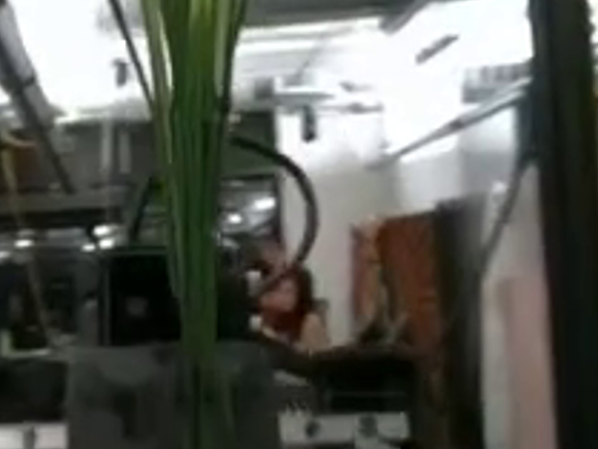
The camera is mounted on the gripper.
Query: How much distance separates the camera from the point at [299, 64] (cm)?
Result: 574.3
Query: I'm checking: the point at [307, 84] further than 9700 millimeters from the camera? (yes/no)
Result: No
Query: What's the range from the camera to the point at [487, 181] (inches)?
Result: 226.8
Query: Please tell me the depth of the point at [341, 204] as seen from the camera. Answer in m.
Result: 5.710
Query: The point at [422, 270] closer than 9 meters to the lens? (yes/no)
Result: Yes
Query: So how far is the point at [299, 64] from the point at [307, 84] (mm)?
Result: 128
